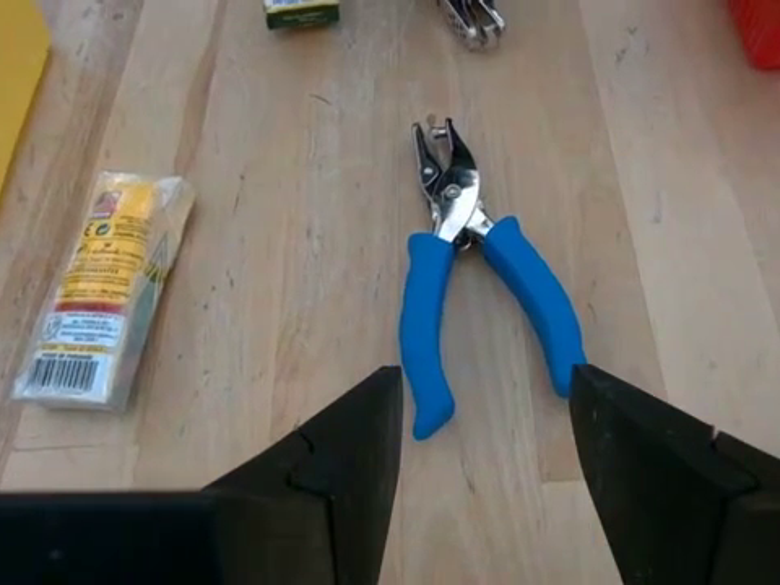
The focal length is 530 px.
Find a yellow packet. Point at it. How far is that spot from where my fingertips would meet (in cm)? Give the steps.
Where the fingertips would meet: at (488, 384), depth ≈ 10.9 cm
Yellow packet: at (80, 364), depth ≈ 18.1 cm
Ahead = object depth − fingertip depth = 18.1 − 10.9 = 7.2 cm
Right of the fingertips ≈ -13.4 cm
Down from the fingertips ≈ 0.6 cm
Total distance = √(ahead² + right² + down²) = √(7.2² + (-13.4)² + 0.6²) = 15.2 cm
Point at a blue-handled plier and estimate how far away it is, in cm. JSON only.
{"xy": [462, 221], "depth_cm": 20.4}
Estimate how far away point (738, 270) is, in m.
0.201
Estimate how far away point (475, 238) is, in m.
0.206
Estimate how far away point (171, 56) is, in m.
0.271
